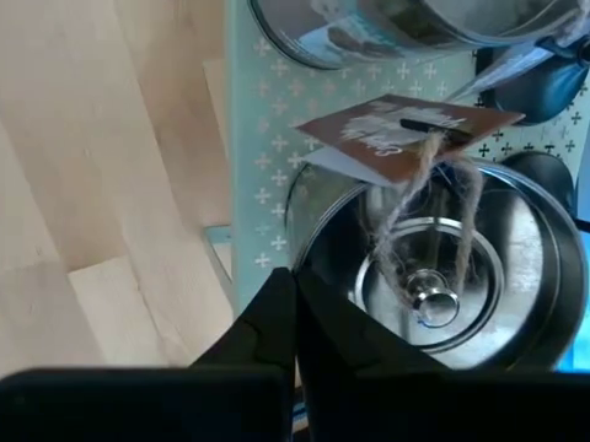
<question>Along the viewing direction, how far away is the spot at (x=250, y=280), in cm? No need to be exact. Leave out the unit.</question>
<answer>19</answer>
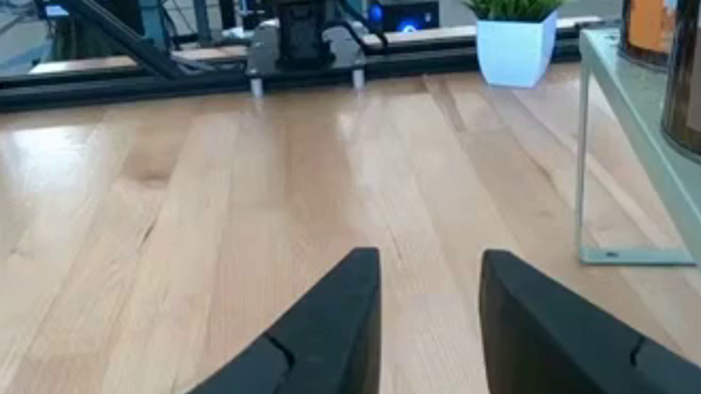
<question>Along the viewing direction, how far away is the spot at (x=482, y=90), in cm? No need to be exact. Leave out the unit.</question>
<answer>68</answer>
